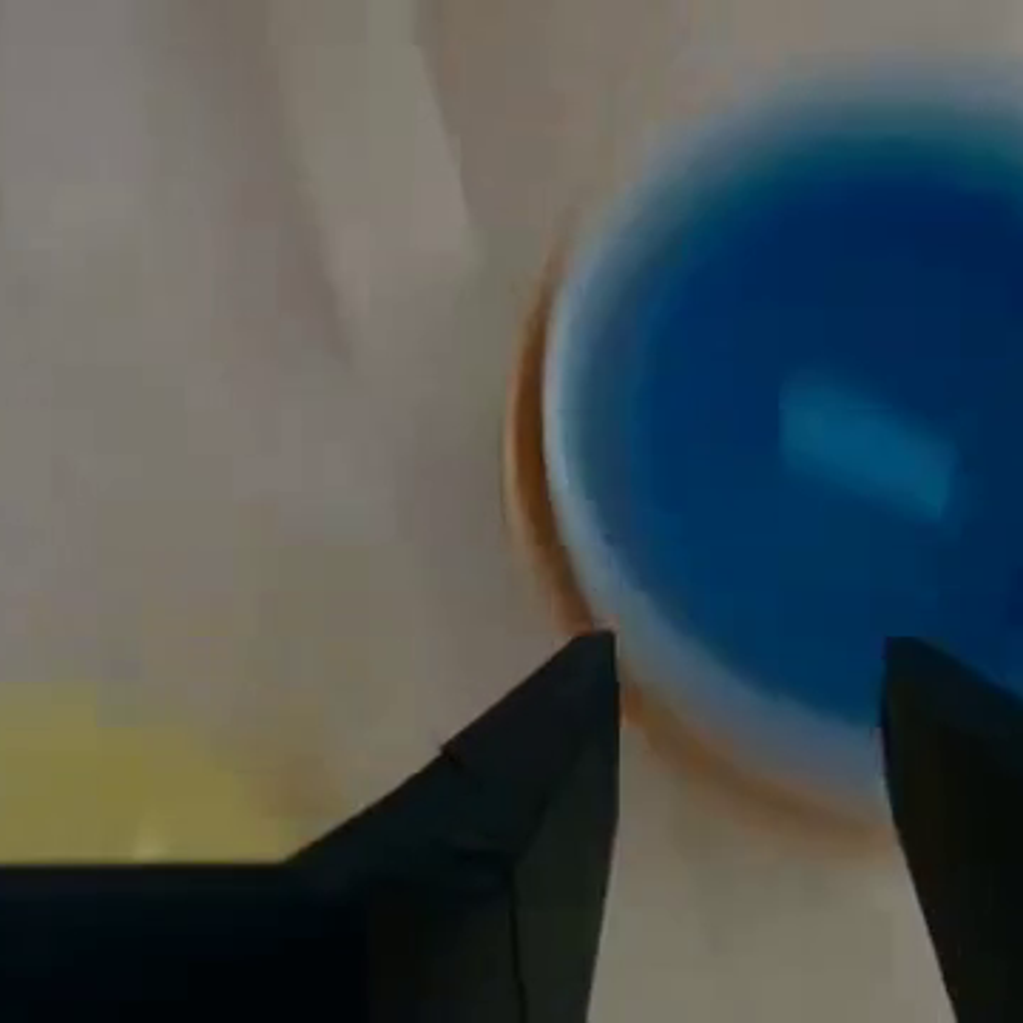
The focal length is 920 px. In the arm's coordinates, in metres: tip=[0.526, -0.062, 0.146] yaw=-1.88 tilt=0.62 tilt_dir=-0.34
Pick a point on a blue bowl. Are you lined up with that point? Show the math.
Blue bowl: pixel (922, 410)
Going straight down, the gripper lands at: (687, 707)
Error right in the image ≈ 0.064 m
Error up in the image ≈ 0.077 m
Image right, in the arm's axes = (cos(yaw), sin(yaw)) = (cos(-1.88), sin(-1.88)) = (-0.304, -0.953)
Image up, in the arm's axes = (-sin(yaw), cos(yaw)) = (0.953, -0.304)
Move = error right · image right + error up · image up = 0.064 · (-0.304, -0.953) + 0.077 · (0.953, -0.304) = (0.054, -0.084) m
New position = tip + move = (0.526, -0.062) + (0.054, -0.084) = (0.580, -0.146) m
Length of the move = √(0.054² + (-0.084)²) = 0.100 m
Lined up (within 0.02 m)? 0.100 ≥ 0.02, so no
